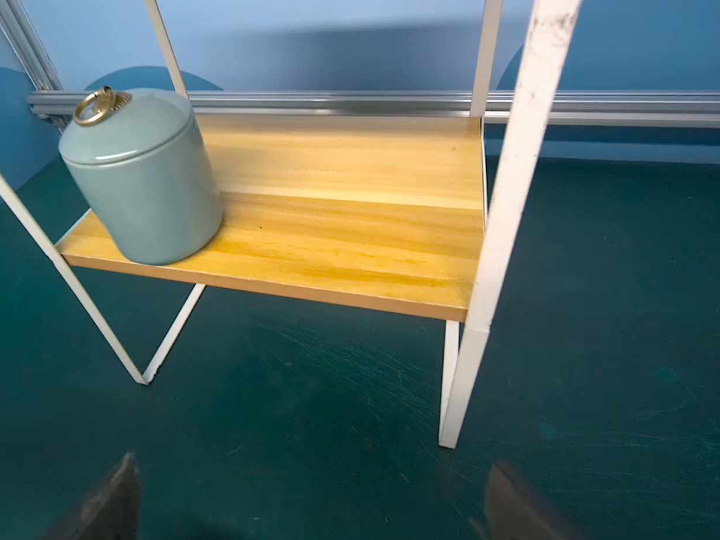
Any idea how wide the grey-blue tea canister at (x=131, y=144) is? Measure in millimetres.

roughly 75 millimetres

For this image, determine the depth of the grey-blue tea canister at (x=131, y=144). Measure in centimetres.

Maybe 21.7 centimetres.

